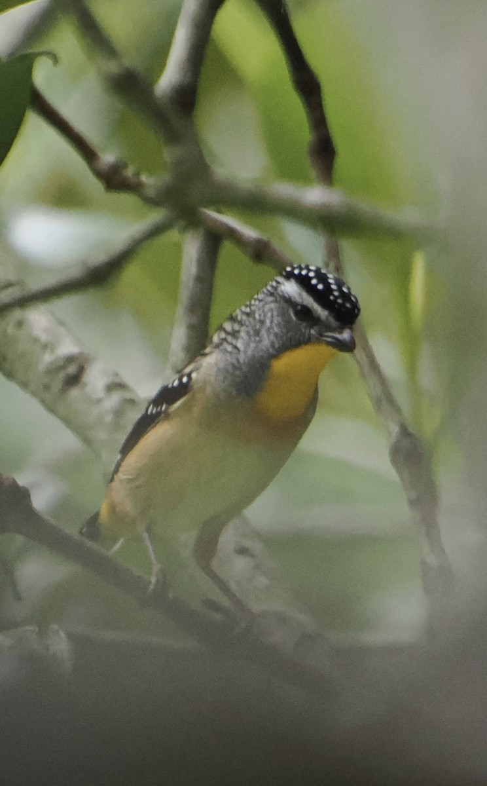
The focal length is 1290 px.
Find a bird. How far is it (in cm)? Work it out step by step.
Location: (228, 420)
Opposite edges: (106, 542), (337, 276)
Size in the image = sqrt((337 - 106)**2 + (542 - 276)**2) = 352 px
Physical size ~ 8.0 cm
Distance from the camera = focal length * physical size / size in the image = 1290 * 8.0 / 352 = 29.3 cm
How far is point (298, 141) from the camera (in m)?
0.30
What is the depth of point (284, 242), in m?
0.30
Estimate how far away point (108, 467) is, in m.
0.30
